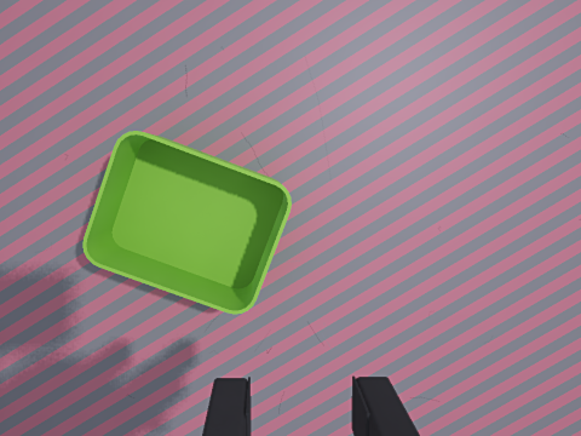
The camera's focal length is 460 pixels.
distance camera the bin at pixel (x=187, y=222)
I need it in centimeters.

31.2

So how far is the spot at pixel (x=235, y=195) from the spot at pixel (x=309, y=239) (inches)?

2.4

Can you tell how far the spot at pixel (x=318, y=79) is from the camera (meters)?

0.310

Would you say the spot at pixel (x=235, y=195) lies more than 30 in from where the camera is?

Nope

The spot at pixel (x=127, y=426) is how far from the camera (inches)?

13.0

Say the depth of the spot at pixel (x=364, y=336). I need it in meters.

0.334

